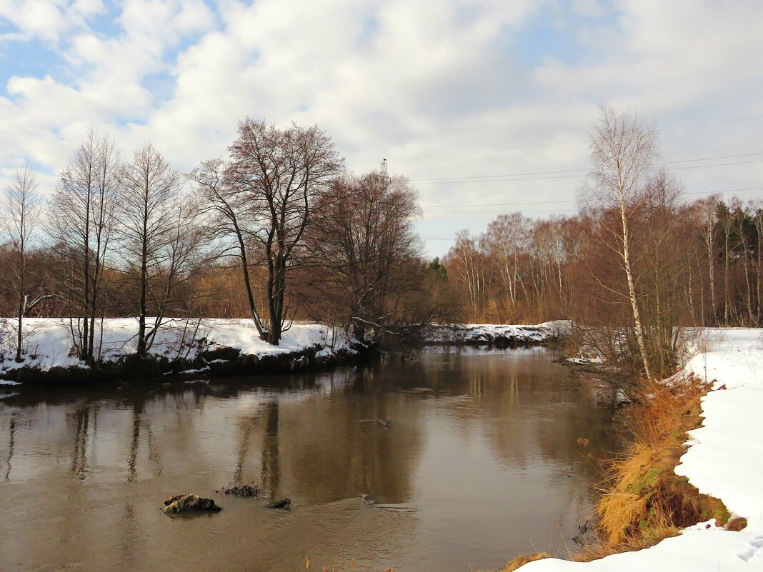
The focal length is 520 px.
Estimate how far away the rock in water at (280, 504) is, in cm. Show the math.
Opposite edges: (266, 505), (290, 505)
Actual size ≈ 37.1 cm
Size in the image = 290 − 266 = 24 px
Depth = focal length × actual size / size in the image = 520 × 37.1 / 24 = 803.8 cm
